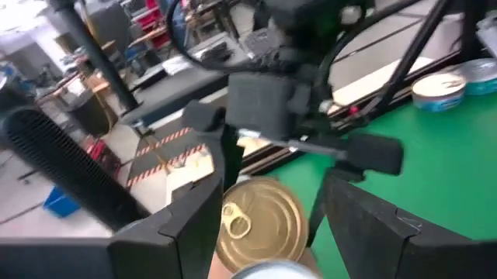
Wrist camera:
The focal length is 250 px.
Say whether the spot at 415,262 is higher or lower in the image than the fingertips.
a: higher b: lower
b
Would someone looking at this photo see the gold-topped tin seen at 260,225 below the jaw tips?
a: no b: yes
b
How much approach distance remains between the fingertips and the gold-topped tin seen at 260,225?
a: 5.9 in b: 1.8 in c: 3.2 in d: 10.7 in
c
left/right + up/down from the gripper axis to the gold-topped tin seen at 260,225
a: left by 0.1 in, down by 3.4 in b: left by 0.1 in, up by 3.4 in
a
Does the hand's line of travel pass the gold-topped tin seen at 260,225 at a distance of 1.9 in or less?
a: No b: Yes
a
